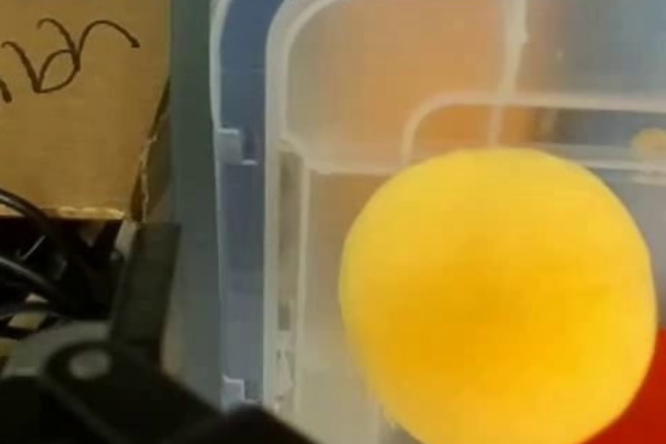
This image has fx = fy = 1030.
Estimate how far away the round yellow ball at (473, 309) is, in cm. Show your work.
Actual span ≈ 6.3 cm
Endpoints: (341, 320), (655, 296)
Span in the image = √((655 − 341)² + (320 − 296)²) = 315 px
Distance = focal length × actual span ÷ span in the image = 1030 × 6.3 ÷ 315 = 20.6 cm
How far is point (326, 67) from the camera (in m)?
0.230
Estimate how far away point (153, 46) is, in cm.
55.2
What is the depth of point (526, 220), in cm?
20.4
